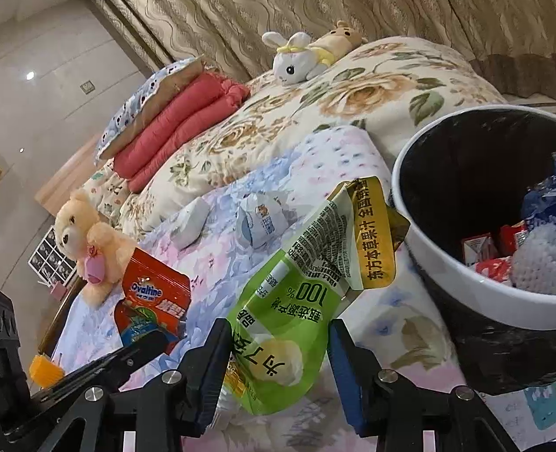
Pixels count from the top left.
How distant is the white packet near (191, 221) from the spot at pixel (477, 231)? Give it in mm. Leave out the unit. 368
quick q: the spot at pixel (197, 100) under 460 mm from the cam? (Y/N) N.
